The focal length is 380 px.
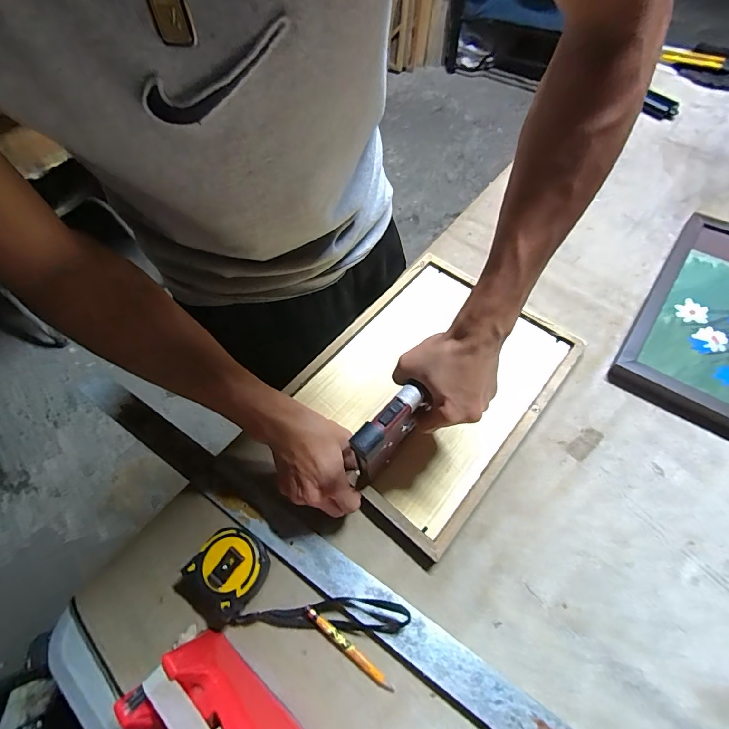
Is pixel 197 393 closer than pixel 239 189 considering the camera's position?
No

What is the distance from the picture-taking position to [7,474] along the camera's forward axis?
48.38 inches

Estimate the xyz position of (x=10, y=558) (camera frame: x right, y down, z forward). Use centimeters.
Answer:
(-102.7, 56.1, 110.0)

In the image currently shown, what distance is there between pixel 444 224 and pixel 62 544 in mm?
1797

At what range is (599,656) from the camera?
34.7 cm

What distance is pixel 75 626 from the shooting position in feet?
1.215

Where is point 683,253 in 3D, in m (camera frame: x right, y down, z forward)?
(0.476, -0.166, 0.567)

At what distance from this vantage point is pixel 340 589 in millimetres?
374

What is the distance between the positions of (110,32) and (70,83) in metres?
0.033

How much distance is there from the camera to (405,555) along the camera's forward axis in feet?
1.314

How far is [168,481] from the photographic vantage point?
1148 millimetres

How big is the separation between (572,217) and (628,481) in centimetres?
31.3

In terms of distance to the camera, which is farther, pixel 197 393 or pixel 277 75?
pixel 197 393

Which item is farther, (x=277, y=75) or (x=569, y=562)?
(x=569, y=562)

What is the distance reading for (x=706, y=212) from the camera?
61.2 cm

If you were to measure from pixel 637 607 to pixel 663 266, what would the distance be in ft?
1.516

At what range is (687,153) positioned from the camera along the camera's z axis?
697 millimetres

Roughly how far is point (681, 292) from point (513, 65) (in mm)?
2388

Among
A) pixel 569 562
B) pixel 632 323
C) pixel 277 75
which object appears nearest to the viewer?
pixel 277 75

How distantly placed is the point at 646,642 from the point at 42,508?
1509 mm

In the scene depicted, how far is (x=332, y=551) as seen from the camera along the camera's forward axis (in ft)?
1.288

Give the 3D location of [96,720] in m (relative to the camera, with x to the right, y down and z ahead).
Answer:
(-0.237, 0.315, 0.335)

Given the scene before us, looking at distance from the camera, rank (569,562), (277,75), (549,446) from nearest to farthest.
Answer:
(277,75) → (569,562) → (549,446)
